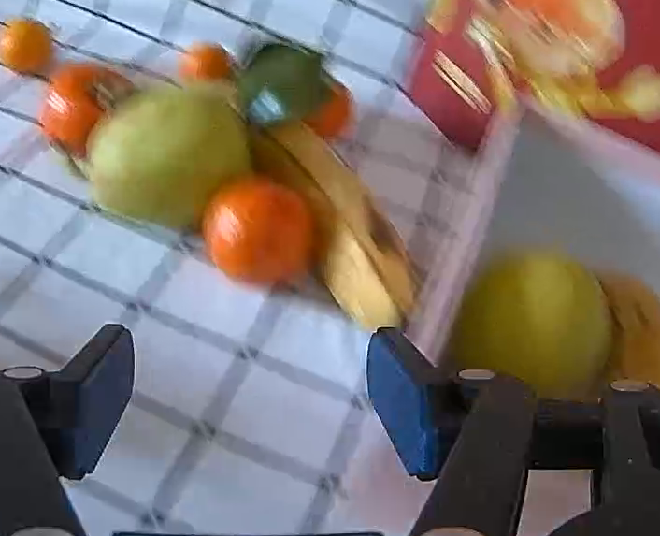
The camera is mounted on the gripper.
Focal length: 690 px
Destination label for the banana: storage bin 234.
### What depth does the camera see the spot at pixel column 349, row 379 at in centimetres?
27.1

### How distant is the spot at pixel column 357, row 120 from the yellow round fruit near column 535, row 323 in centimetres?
19.8

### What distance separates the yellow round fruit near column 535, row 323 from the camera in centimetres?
23.6

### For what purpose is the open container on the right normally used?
Holding or storing items

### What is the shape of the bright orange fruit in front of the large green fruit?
The fruit is round.

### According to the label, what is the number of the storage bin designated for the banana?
Bin 234

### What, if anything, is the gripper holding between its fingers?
The gripper is not holding anything.

